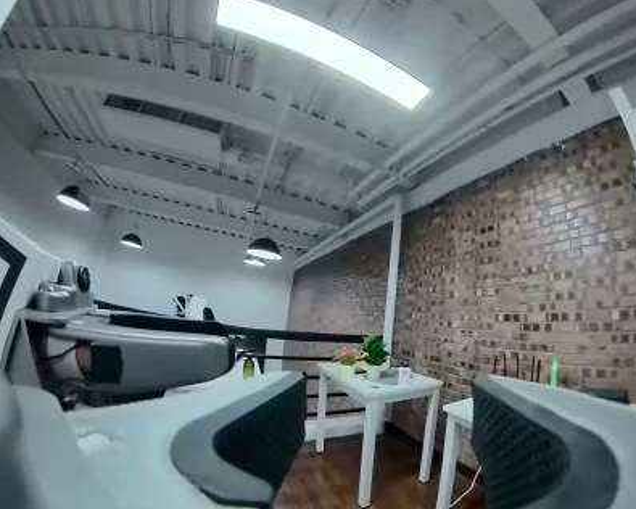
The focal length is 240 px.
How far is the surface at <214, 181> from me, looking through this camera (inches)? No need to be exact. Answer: 142 inches
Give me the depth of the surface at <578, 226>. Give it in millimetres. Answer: 877 millimetres
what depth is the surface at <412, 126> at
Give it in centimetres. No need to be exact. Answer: 210 centimetres
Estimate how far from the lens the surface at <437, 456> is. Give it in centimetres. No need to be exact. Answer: 147 centimetres
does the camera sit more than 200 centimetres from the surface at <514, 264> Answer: no
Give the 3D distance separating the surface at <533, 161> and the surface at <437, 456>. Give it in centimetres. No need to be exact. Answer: 244 centimetres
